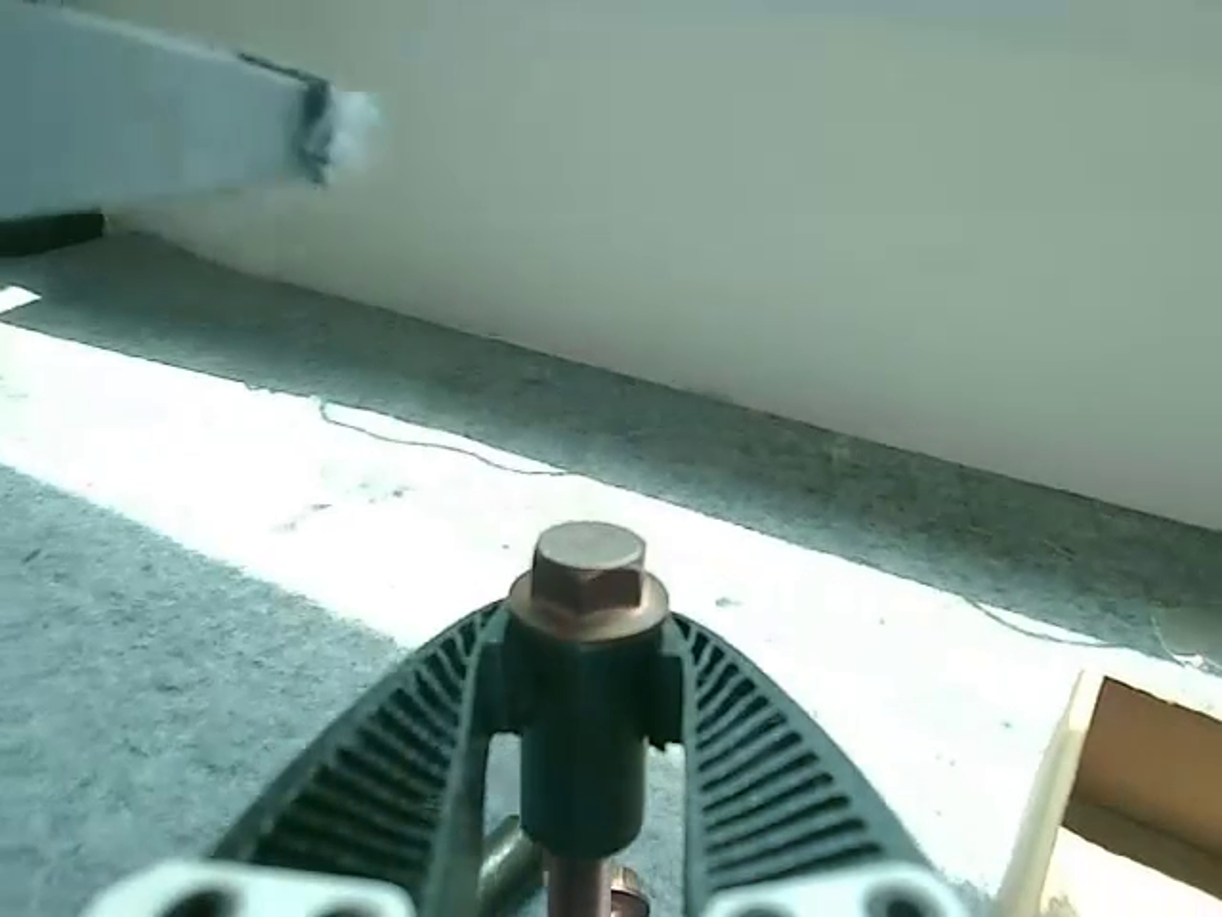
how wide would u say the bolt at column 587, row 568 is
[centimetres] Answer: Around 1.5cm.
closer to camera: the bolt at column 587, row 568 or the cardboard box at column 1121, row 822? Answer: The bolt.
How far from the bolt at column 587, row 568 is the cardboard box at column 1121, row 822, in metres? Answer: Around 0.239m.
